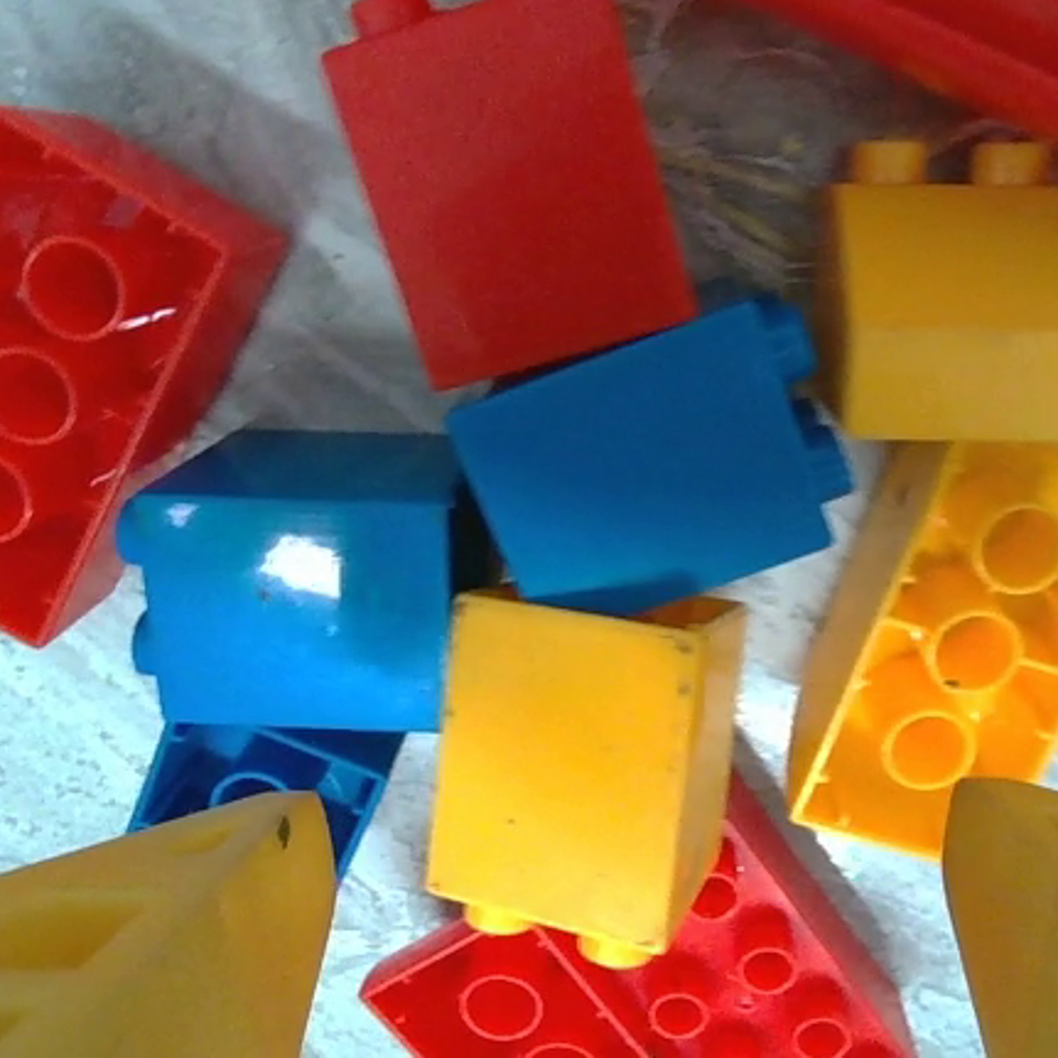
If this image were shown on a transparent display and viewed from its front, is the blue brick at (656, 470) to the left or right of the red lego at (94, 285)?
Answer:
right
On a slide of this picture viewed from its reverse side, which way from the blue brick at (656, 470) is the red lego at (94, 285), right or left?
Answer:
right
